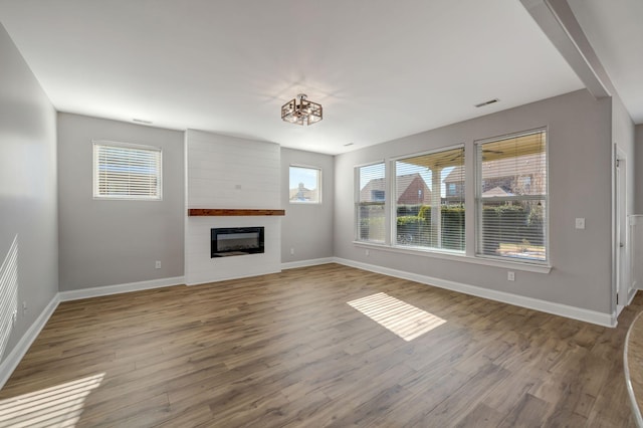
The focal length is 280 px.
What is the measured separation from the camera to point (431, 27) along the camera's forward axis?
2195 millimetres

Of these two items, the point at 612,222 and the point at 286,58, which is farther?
the point at 612,222

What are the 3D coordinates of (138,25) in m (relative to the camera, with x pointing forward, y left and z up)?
(2.20, 1.42, 1.45)

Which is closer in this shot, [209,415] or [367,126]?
[209,415]

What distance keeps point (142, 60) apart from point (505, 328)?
460 cm

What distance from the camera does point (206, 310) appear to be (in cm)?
368

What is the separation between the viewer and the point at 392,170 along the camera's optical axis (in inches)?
222

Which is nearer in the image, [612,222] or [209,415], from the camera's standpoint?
[209,415]

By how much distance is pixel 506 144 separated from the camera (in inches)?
157

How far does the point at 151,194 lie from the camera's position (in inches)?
189

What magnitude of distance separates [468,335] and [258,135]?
4465mm

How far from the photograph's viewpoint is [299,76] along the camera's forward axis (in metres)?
2.98

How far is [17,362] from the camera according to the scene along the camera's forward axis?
2.42 m

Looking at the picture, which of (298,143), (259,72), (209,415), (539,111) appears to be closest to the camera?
(209,415)

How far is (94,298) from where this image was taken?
4.19m

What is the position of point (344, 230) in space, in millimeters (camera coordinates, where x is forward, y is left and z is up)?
(6770, -537, -394)

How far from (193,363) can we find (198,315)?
45.7 inches

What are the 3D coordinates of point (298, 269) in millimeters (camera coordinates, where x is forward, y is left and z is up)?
(6203, 492, -1215)

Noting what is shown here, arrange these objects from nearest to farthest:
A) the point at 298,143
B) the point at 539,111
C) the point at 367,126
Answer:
the point at 539,111 < the point at 367,126 < the point at 298,143

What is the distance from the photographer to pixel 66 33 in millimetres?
2305

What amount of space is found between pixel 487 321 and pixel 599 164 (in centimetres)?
215

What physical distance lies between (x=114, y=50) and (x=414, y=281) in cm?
509

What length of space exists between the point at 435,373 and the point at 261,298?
260 centimetres
